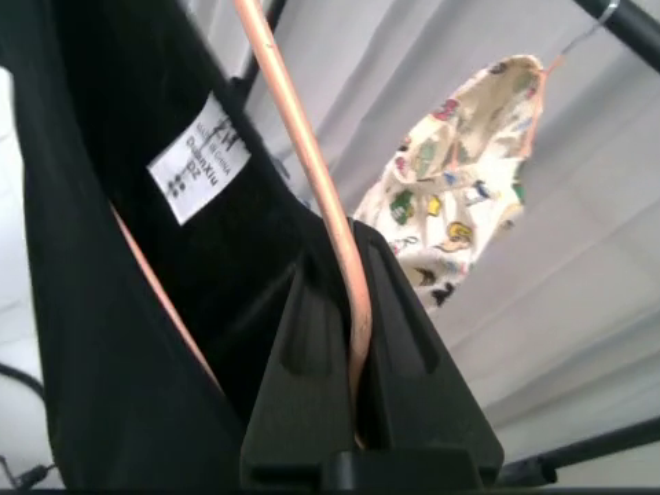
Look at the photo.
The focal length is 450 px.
camera-to-spot at (322, 101) minus camera-to-spot at (646, 198)?
[A] 13 inches
[B] 47 inches
[C] 25 inches
[D] 90 inches
C
Camera-wise, the spot at (534, 245) or the spot at (466, 239), which is closer?
[A] the spot at (466, 239)
[B] the spot at (534, 245)
A
Pick the farther one: the spot at (6, 237) or the spot at (410, 244).
[A] the spot at (410, 244)
[B] the spot at (6, 237)
B
Say the depth of the spot at (399, 114).
[A] 131 inches
[B] 53 inches
[C] 84 inches
B
